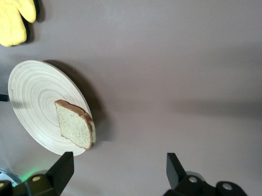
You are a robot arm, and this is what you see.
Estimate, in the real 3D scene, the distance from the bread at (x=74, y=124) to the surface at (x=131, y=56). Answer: 22.8cm
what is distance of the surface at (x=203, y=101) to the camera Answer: 31.2cm
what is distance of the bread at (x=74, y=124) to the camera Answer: 40.9cm
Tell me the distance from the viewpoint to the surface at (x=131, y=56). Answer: 33.5cm
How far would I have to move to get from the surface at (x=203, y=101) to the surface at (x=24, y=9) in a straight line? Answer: 45.1cm
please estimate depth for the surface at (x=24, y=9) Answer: 36.7cm
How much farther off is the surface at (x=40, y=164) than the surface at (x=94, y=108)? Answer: 24.4cm
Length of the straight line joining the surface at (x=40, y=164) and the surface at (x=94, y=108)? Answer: 46.0cm
